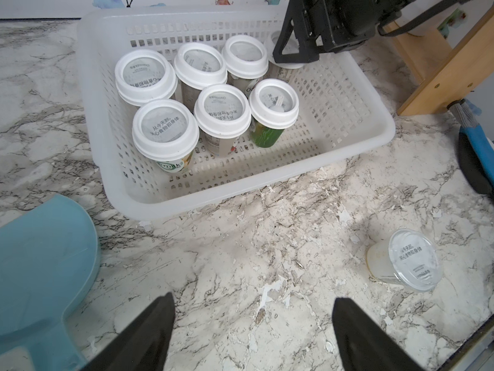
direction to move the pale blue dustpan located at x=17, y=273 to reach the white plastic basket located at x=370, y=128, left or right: right
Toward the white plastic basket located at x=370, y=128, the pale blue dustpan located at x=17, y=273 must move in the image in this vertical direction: up.
